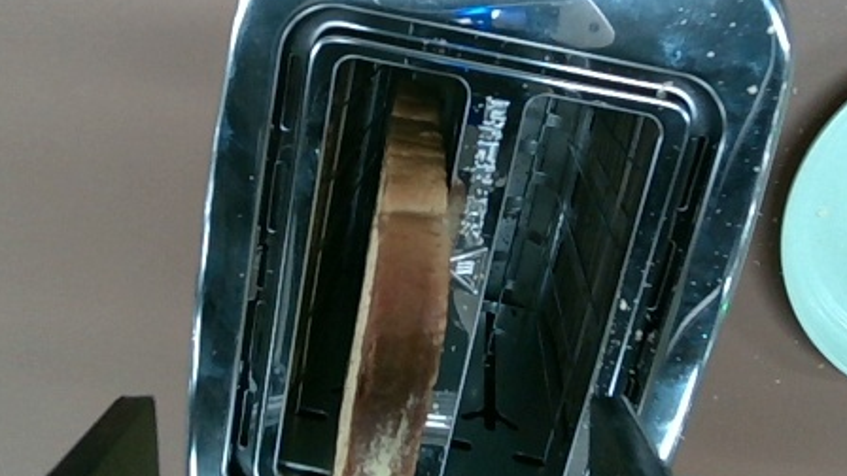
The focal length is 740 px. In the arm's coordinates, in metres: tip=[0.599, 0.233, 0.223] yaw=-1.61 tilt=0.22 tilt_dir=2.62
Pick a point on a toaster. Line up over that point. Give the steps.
Toaster: at (590, 27)
Going straight down, the gripper lands at: (378, 403)
Error right in the picture ~ 0.050 m
Error up in the picture ~ 0.079 m
Picture right, in the arm's axes = (cos(yaw), sin(yaw)) = (cos(-1.61), sin(-1.61)) = (-0.039, -0.999)
Picture up, in the arm's axes = (-sin(yaw), cos(yaw)) = (0.999, -0.039)
Move = error right * picture right + error up * picture up = 0.050 * (-0.039, -0.999) + 0.079 * (0.999, -0.039) = (0.077, -0.053) m
Target = tip + move = (0.599, 0.233) + (0.077, -0.053) = (0.676, 0.180) m
Distance to move = sqrt(0.077**2 + (-0.053)**2) = 0.093 m
Lined up already (within 0.02 m)? 0.093 >= 0.02, so no
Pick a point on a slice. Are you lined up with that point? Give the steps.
Slice: at (405, 288)
Going straight down, the gripper lands at: (378, 403)
Error right in the picture ~ 0.006 m
Error up in the picture ~ 0.024 m
Picture right, in the arm's axes = (cos(yaw), sin(yaw)) = (cos(-1.61), sin(-1.61)) = (-0.039, -0.999)
Picture up, in the arm's axes = (-sin(yaw), cos(yaw)) = (0.999, -0.039)
Move = error right * picture right + error up * picture up = 0.006 * (-0.039, -0.999) + 0.024 * (0.999, -0.039) = (0.024, -0.007) m
Target = tip + move = (0.599, 0.233) + (0.024, -0.007) = (0.623, 0.226) m
Distance to move = sqrt(0.024**2 + (-0.007)**2) = 0.025 m
Lined up (within 0.02 m)? 0.025 >= 0.02, so no
